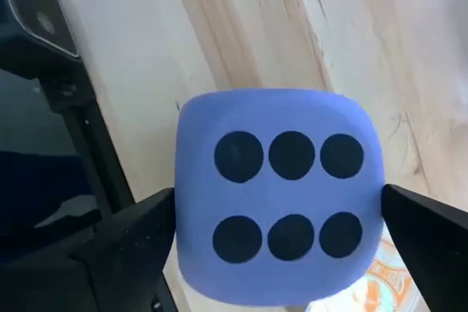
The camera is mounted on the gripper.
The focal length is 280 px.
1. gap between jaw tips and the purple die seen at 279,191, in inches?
0.5 inches in a straight line.
